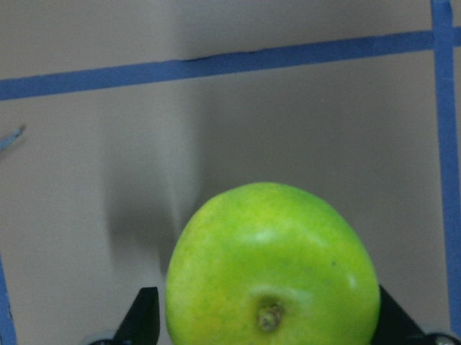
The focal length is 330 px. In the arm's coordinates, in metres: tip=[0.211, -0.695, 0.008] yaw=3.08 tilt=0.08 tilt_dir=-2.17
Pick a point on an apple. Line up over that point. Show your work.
Apple: pixel (271, 270)
Going straight down, the gripper lands at: (258, 293)
Gap right in the picture ≈ 0.002 m
Gap up in the picture ≈ 0.024 m
Picture right, in the arm's axes = (cos(yaw), sin(yaw)) = (cos(3.08), sin(3.08)) = (-0.998, 0.062)
Picture up, in the arm's axes = (-sin(yaw), cos(yaw)) = (-0.062, -0.998)
Move = gap right × picture right + gap up × picture up = 0.002 × (-0.998, 0.062) + 0.024 × (-0.062, -0.998) = (-0.003, -0.024) m
Target = tip + move = (0.211, -0.695) + (-0.003, -0.024) = (0.208, -0.719) m
Distance to move = √((-0.003)² + (-0.024)²) = 0.024 m
Lined up already (within 0.02 m)? 0.024 ≥ 0.02, so no
